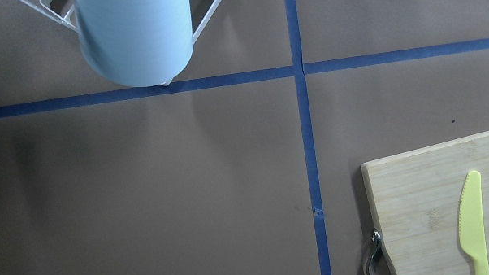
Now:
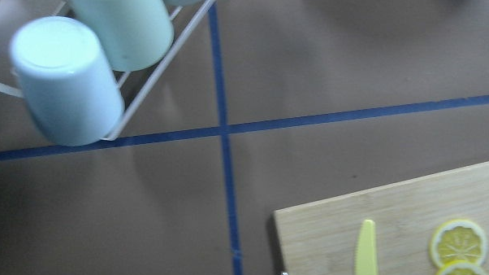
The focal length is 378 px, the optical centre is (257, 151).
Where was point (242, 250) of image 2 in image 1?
[325, 208]
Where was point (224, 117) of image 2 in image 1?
[298, 54]
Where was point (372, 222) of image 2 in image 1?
[478, 173]
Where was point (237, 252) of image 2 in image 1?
[319, 211]
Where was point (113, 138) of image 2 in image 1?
[168, 82]
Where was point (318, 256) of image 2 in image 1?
[415, 213]
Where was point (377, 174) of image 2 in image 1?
[480, 117]
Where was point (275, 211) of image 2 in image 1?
[366, 164]
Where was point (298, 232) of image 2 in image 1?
[392, 186]
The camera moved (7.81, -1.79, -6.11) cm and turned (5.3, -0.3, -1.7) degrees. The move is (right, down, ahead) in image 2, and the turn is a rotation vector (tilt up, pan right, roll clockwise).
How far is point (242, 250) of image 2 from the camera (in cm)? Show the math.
Same point in image 1: (325, 208)
Lens distortion: small
Without the rotation = (325, 208) rotated by (-5.3, 0.3, 1.7) degrees = (326, 247)
Shift in x = 326 - 242 = 84 px
Pixels from centre = 326 - 257 = 69 px
Depth = (focal length · move right - pixels from centre · move ahead) / shift = (378 · 7.81 - 69 · (-6.11)) / 84 = (2952.18 - (-421.59)) / 84 = 3373.77 / 84 = 40.2 cm
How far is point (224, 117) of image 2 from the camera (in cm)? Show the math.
Same point in image 1: (298, 54)
Lens distortion: small
Without the rotation = (298, 54) rotated by (-5.3, 0.3, 1.7) degrees = (302, 92)
Shift in x = 302 - 224 = 78 px
Pixels from centre = 302 - 257 = 45 px
Depth = (focal length · move right - pixels from centre · move ahead) / shift = (378 · 7.81 - 45 · (-6.11)) / 78 = (2952.18 - (-274.95)) / 78 = 3227.13 / 78 = 41.4 cm
